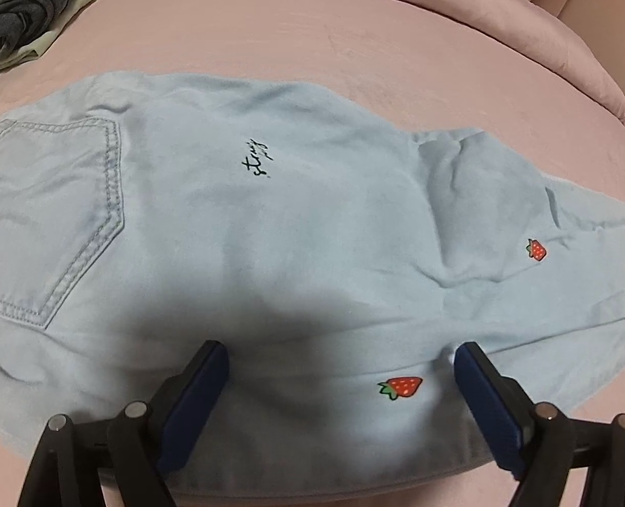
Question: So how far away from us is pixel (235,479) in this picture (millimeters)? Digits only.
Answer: 87

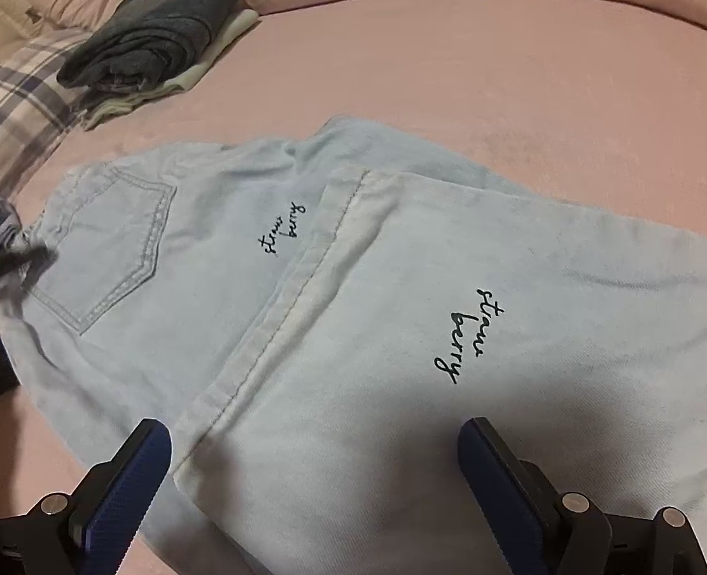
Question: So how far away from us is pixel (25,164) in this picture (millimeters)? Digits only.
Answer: 427

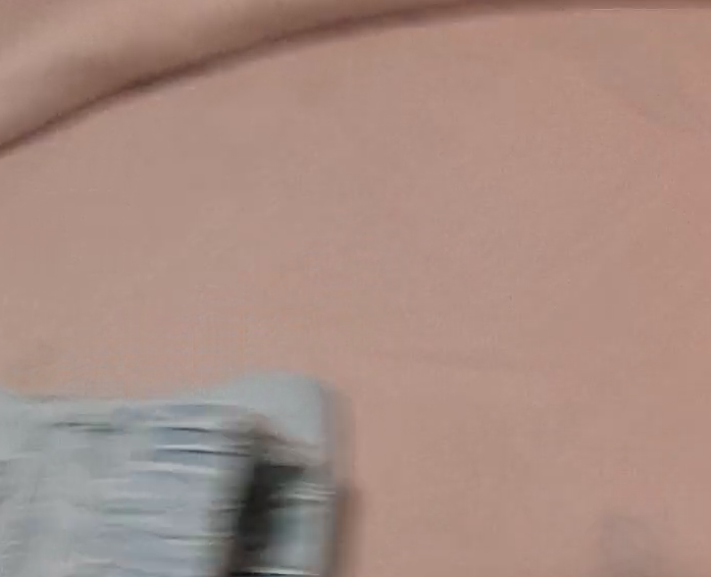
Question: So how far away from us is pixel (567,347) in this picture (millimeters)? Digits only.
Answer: 189

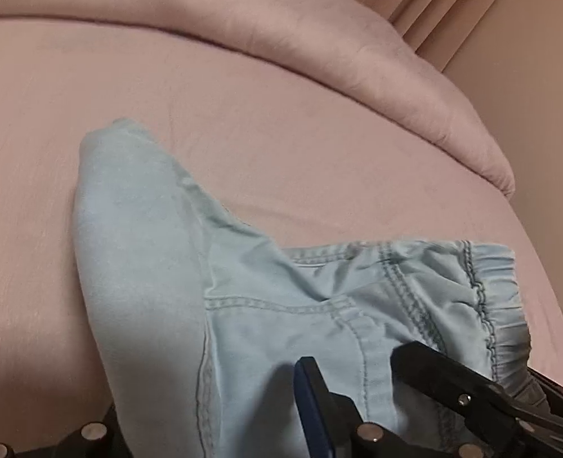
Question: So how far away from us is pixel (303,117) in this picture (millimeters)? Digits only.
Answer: 377

